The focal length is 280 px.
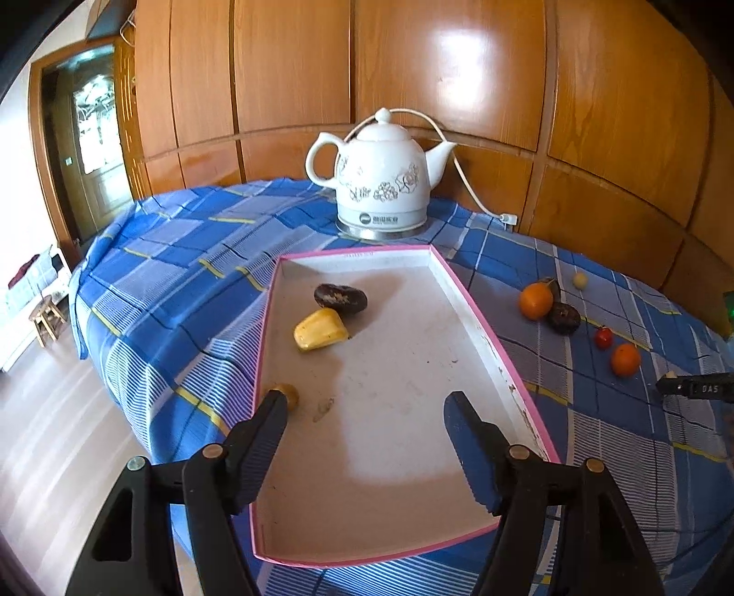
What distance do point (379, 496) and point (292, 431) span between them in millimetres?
76

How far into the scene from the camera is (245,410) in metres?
0.195

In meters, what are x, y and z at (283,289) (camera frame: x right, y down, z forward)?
(-0.090, -0.033, 0.303)

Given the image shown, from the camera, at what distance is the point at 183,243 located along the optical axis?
44.2 cm

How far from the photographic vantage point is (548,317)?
27.6 cm

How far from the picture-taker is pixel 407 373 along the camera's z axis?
0.743 feet

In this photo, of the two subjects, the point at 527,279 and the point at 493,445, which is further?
the point at 527,279

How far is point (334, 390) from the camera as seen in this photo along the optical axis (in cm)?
21.4

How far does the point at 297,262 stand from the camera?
12.69 inches

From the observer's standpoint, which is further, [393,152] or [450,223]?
[450,223]

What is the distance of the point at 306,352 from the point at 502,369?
0.166 metres

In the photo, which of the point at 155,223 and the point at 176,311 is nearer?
the point at 176,311

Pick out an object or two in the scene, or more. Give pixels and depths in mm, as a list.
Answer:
- pink-rimmed tray [501, 361]: 206 mm
- white kettle [381, 185]: 357 mm

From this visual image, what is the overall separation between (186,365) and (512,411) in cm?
28.7

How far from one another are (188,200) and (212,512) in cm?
83.1

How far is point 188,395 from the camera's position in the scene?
0.205 meters

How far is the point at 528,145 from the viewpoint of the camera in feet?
1.231

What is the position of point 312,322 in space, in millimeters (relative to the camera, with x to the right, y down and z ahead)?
(-43, 2, 228)
